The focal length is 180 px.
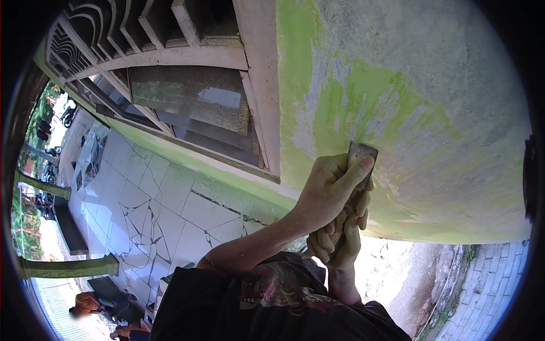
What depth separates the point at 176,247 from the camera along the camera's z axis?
1.932 metres

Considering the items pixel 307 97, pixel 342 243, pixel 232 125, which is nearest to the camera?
pixel 307 97

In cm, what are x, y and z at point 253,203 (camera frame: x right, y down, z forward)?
(-20.5, 28.2, 203.5)

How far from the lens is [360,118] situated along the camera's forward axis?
5.81 inches

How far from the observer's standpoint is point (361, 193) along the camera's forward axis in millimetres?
201

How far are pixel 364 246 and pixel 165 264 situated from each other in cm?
270.6

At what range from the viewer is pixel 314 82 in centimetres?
13.2

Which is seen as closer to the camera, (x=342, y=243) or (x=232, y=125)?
(x=342, y=243)

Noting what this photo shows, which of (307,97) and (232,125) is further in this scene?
(232,125)

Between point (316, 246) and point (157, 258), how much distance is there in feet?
8.339

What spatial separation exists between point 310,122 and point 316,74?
0.249 feet

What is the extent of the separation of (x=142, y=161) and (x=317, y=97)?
3.092m

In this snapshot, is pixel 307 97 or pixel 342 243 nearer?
pixel 307 97

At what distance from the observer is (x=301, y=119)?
0.198 m

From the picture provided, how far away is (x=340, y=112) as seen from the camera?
0.509 feet

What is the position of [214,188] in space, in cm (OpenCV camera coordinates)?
(-70.3, 11.2, 210.4)

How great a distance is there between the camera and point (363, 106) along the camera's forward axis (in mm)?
131

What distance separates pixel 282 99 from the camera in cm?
17.5

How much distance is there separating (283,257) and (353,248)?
1.230 ft

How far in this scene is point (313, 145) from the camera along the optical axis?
0.249m

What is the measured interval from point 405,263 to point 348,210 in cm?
299.9

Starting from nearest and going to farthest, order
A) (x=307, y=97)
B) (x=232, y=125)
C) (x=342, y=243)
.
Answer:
(x=307, y=97) < (x=342, y=243) < (x=232, y=125)

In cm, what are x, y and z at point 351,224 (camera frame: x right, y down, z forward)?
(10.5, 5.8, 20.4)
